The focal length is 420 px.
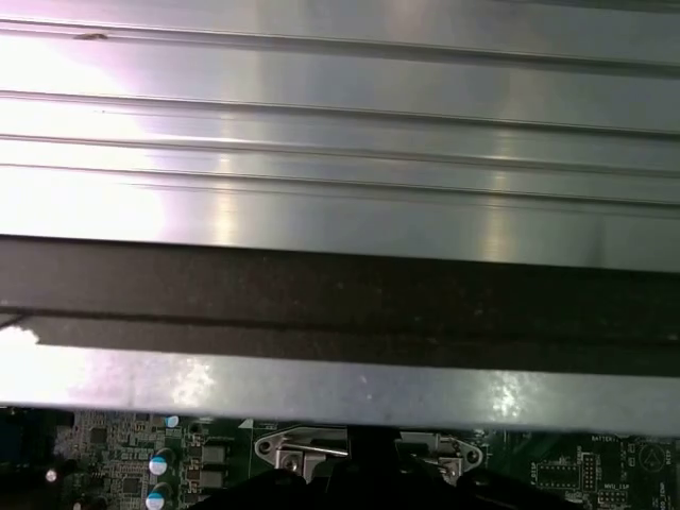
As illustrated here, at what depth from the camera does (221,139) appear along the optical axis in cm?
22.7

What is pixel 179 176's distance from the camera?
225mm

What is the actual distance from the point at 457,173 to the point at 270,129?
0.343ft

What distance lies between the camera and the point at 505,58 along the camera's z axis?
0.231 meters

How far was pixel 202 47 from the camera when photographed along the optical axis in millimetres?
226

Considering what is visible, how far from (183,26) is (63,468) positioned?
0.732 feet

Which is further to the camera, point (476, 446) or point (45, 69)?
point (45, 69)

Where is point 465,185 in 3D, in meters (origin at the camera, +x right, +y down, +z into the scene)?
(0.068, -0.041, 0.227)

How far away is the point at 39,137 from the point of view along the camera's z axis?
221 mm

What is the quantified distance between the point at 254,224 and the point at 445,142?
0.113 metres

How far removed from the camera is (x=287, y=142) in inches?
8.99

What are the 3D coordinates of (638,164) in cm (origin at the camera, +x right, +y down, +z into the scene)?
(16.3, -5.3, 22.7)

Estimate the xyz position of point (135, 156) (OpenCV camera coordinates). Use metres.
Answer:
(-0.110, -0.056, 0.225)

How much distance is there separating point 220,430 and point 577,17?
0.283m

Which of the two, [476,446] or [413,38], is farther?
[413,38]

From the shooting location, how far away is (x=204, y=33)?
0.225 m

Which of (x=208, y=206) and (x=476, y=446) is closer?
(x=476, y=446)

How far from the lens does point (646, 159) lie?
9.00 inches

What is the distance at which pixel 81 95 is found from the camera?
0.222 meters

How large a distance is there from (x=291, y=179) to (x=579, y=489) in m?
0.205

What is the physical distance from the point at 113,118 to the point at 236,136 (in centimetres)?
6.7
